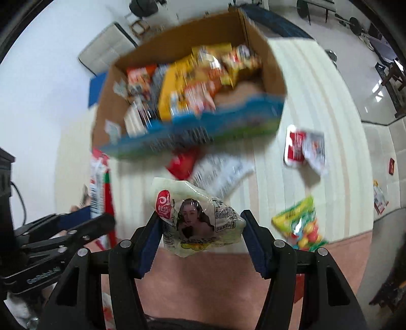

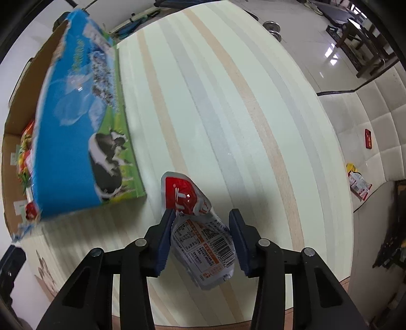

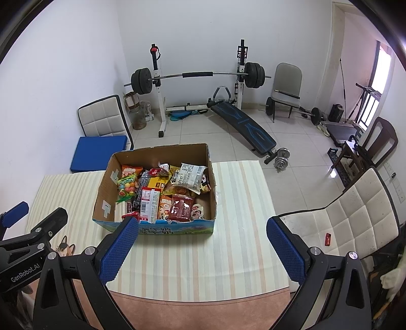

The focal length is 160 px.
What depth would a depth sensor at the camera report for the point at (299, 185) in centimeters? In camera coordinates, the point at (299, 185) has a depth of 145.9 centimetres.
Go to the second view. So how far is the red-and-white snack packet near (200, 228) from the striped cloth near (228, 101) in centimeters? The segment joining the red-and-white snack packet near (200, 228) and the striped cloth near (228, 101) has a length of 12.1 centimetres.
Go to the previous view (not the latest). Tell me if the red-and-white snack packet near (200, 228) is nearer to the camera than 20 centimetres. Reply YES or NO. YES.
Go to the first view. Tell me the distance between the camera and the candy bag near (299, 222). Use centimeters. The camera sees the candy bag near (299, 222) at a depth of 22.7 centimetres.
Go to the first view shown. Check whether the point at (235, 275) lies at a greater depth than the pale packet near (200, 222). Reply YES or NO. YES.
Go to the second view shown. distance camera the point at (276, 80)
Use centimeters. From where the picture was taken, the point at (276, 80) is about 13.8 centimetres away.
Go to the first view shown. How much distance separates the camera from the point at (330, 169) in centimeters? The point at (330, 169) has a depth from the camera of 22.3 centimetres.
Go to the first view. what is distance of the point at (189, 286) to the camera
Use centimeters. The point at (189, 286) appears at a camera distance of 28.7 centimetres.
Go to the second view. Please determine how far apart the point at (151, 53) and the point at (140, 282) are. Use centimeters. Measured in 3D, the distance from the point at (151, 53) to the point at (140, 282) is 24.0 centimetres.
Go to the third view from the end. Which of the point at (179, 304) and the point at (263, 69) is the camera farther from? When the point at (179, 304) and the point at (263, 69) are compared by camera distance, the farther is the point at (179, 304).
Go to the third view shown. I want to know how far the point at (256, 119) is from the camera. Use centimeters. The distance between the lens and the point at (256, 119) is 219.8 centimetres.
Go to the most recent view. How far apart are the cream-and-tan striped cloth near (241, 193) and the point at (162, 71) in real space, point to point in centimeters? Measured point to point, the cream-and-tan striped cloth near (241, 193) and the point at (162, 71) are 203.0 centimetres apart.
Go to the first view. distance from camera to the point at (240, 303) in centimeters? The point at (240, 303) lies at roughly 24.4 centimetres from the camera.
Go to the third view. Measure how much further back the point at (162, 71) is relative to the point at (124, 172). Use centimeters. The range offset of the point at (162, 71) beyond the point at (124, 172) is 122.8 centimetres.
